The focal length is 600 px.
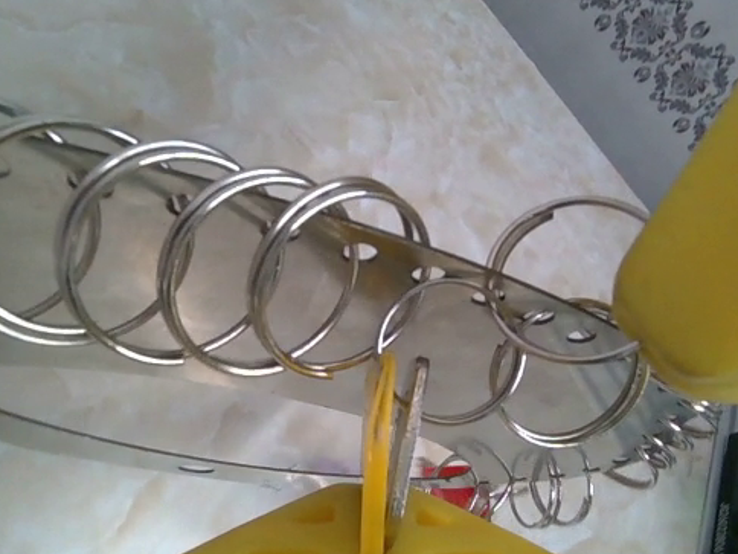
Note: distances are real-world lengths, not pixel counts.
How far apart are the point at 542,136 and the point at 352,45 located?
0.180 m

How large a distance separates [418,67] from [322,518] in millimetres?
371

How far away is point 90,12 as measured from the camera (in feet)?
0.854

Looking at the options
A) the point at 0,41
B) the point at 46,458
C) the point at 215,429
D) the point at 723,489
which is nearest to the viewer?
the point at 46,458

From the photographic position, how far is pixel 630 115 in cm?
57.8

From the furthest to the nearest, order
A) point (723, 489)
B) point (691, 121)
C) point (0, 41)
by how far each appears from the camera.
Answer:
point (691, 121) → point (723, 489) → point (0, 41)

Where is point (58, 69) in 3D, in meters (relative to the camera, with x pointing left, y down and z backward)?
(0.122, -0.082, -0.237)

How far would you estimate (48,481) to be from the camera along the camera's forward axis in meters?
0.169

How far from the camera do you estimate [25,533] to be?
16.1 cm

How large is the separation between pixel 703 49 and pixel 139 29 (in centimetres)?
47.6

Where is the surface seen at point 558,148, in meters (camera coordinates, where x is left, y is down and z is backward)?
(-0.151, -0.101, -0.480)

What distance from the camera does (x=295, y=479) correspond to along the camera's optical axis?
0.215 meters

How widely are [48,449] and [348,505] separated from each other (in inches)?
5.13

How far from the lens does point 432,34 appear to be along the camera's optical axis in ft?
1.442

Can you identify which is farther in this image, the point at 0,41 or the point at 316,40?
the point at 316,40

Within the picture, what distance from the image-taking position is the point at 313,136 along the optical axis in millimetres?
310

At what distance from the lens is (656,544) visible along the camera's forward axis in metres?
0.323

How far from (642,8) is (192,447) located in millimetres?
539

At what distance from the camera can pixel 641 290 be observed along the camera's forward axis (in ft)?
0.212

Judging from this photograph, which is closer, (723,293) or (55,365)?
(723,293)

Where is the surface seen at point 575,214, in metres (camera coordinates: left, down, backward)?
(-0.153, -0.046, -0.446)

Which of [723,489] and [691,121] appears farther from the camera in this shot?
[691,121]
